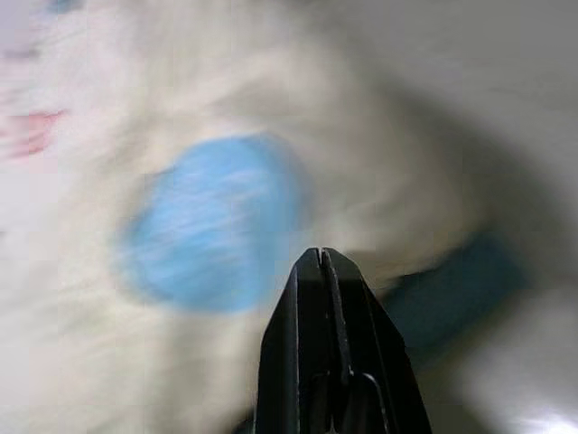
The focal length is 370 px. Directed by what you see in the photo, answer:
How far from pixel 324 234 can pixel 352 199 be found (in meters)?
0.015

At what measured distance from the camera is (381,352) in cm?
7.1

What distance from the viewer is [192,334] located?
0.125 meters

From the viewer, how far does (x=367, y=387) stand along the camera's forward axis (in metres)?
0.066

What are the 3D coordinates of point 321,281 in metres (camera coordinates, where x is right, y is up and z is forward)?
(0.007, -0.016, 0.088)

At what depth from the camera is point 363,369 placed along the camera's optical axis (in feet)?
0.221

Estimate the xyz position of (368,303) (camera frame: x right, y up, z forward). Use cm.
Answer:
(1.7, -2.0, 8.0)

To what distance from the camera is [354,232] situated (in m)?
0.121

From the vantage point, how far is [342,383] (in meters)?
0.069

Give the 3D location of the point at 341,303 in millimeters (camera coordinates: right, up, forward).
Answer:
(11, -20, 80)

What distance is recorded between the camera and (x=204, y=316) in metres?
0.125

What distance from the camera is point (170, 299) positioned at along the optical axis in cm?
13.2

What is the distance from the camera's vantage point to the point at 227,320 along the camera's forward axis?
0.122m
